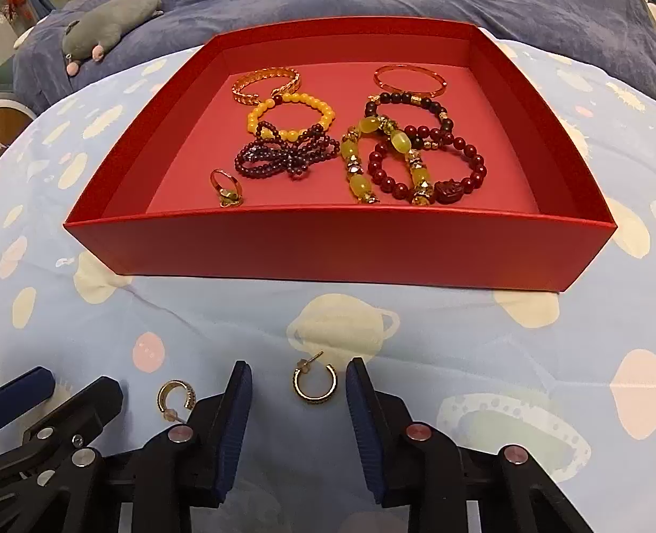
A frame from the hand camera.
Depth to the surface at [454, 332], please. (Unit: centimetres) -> Its depth is about 12.6 centimetres.
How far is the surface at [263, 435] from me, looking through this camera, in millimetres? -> About 113 millimetres from the camera.
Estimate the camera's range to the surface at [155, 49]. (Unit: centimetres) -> Looks like 70.0 centimetres.
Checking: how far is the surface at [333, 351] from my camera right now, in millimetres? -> Around 128 millimetres.
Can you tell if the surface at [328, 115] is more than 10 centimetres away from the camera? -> Yes.
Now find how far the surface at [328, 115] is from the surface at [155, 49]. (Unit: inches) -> Close to 33.9 inches.
